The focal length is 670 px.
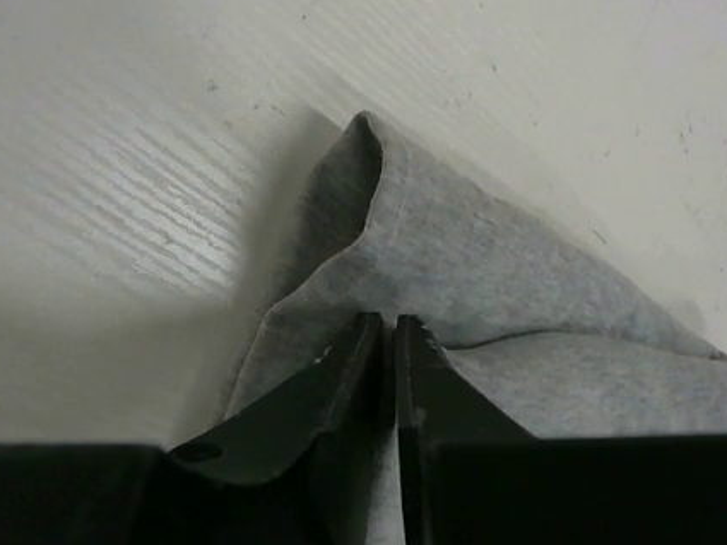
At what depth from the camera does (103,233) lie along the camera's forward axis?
5.43 inches

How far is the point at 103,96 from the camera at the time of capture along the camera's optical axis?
0.444ft

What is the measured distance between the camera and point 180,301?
0.487 ft

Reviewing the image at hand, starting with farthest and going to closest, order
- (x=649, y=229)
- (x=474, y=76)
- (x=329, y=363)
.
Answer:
(x=649, y=229) > (x=474, y=76) > (x=329, y=363)

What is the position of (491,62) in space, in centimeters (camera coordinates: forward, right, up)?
(19.4, 3.8, 6.2)

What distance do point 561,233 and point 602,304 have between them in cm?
2.8

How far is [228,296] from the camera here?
15.4 cm

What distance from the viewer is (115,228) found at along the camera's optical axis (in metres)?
0.139

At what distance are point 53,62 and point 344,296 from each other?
0.252ft

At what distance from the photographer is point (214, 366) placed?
0.155 meters

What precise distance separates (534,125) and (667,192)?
3.28 inches

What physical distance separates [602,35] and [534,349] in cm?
11.3

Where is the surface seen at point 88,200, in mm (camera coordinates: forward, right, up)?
(136, -55, 14)

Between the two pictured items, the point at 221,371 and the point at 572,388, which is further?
the point at 572,388

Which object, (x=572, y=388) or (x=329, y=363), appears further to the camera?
(x=572, y=388)

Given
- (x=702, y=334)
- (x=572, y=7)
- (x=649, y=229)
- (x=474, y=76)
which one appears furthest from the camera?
(x=702, y=334)

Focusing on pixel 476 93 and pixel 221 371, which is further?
pixel 476 93

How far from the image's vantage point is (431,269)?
16.6 cm

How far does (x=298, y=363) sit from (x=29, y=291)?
58mm

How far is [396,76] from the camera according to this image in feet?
0.573

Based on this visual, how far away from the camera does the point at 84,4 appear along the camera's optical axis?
13.1 centimetres

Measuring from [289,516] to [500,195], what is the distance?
154 millimetres

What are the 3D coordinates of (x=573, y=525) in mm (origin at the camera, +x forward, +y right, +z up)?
(31, 10, -12)
